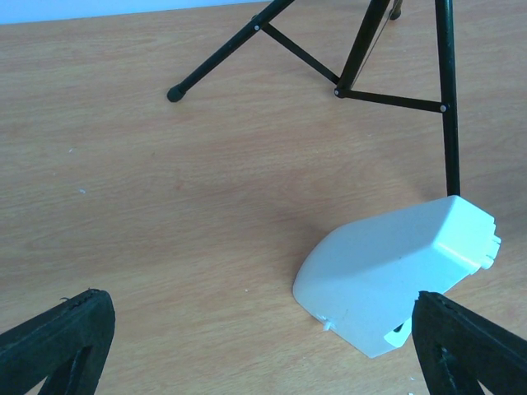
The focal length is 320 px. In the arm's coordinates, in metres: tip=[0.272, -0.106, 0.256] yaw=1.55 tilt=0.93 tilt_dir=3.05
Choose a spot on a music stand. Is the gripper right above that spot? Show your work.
Music stand: at (447, 107)
Going straight down, the gripper lands at: (237, 344)
Offset right in the image ≈ 0.190 m
Offset up in the image ≈ 0.207 m
Image right, in the arm's axes = (cos(yaw), sin(yaw)) = (cos(1.55), sin(1.55)) = (0.021, 1.000)
Image up, in the arm's axes = (-sin(yaw), cos(yaw)) = (-1.000, 0.021)
Move = offset right × image right + offset up × image up = 0.190 × (0.021, 1.000) + 0.207 × (-1.000, 0.021) = (-0.203, 0.194) m
Goal = tip + move = (0.272, -0.106) + (-0.203, 0.194) = (0.069, 0.088) m
Distance to move = √((-0.203)² + 0.194²) = 0.281 m
Lined up (within 0.02 m)? 0.281 ≥ 0.02, so no
